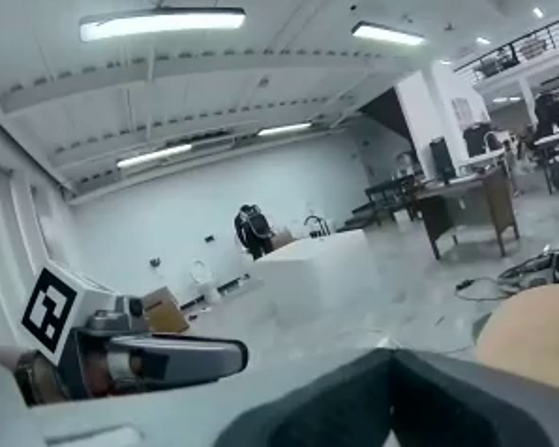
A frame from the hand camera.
**Question:** If you stretched a string from the spot at <376, 143> straight to the spot at <483, 228>, how long would it be? Use metres. Just the number.
**Answer:** 3.51

**Question:** Estimate depth: the spot at <483, 228>. Use metres. Just the number.
**Answer:** 2.26

**Question:** Has the spot at <351, 104> got more than 10 metres of space between it and the camera? (Y/N)
**Answer:** N

**Question:** Distance, the spot at <312, 179> to the spot at <351, 104>? Use metres. Just the number.
**Answer:** 1.66

**Question:** Along the optical axis, what's the offset from the spot at <404, 267> to the spot at <376, 143>? Use metres. Just the number.
**Answer:** 2.50

